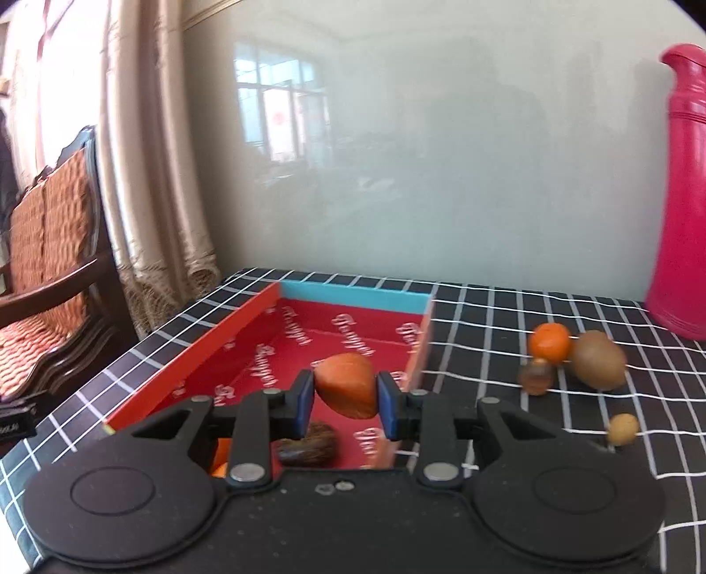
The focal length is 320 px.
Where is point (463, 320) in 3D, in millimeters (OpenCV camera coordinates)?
(136, 22, 360)

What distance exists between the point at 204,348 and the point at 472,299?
321 millimetres

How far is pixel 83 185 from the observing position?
1.821ft

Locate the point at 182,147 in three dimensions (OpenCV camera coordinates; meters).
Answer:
(-0.295, -0.279, 0.498)

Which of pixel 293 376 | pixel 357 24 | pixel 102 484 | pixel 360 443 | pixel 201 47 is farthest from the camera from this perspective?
pixel 201 47

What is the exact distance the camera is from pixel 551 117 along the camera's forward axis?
32.5 cm

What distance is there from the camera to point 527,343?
30.5 cm

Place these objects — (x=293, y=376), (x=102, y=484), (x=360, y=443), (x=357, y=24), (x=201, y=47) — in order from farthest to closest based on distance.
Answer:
(x=201, y=47)
(x=357, y=24)
(x=293, y=376)
(x=360, y=443)
(x=102, y=484)

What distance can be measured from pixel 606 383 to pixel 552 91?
0.369 metres

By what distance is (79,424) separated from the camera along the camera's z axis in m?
0.231

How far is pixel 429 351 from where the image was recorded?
315 mm

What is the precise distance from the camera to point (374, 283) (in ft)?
1.551

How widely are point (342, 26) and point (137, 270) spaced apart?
21.86 inches

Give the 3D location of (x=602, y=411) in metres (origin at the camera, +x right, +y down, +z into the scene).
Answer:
(0.218, 0.093, 0.203)

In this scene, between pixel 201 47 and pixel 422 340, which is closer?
pixel 422 340

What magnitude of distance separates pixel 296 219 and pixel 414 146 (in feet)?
0.778

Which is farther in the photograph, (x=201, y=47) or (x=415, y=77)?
(x=201, y=47)

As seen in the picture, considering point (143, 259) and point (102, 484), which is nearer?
point (102, 484)

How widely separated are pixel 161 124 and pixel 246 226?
0.889 feet

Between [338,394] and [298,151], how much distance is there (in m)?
0.475

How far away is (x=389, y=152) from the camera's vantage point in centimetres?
44.5

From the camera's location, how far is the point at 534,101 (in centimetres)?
32.5

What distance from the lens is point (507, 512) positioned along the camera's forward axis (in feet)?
0.137
